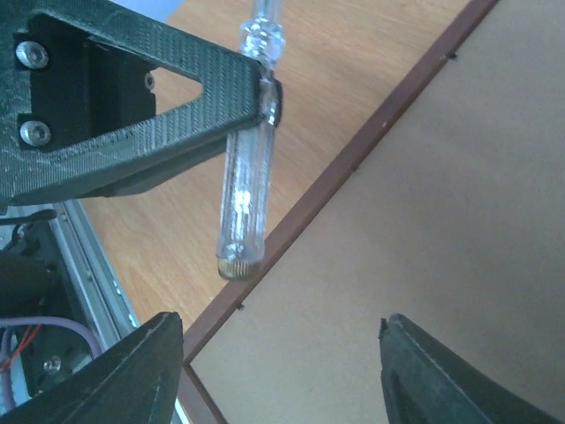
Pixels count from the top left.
Q: State the up/down offset of the screwdriver @ x=243, y=203 from the gripper's pointing line in the gripper frame. I need it in cm. Round it. Digits only. Use signs: + is down.
A: -3
Q: How far sideways must you move the gripper to be aligned with the board @ x=441, y=203 (cm)? Round it. Digits only. Use signs: + is left.
A: -11
Q: Compute the lateral displacement of the screwdriver @ x=243, y=203 from the center of the fingertips. I need it in cm. Round it. Digits only. Count left as positive.
A: 1
Q: Is it a move to the right to line the TCP up with the rail @ x=327, y=182? (yes/no)
A: Yes.
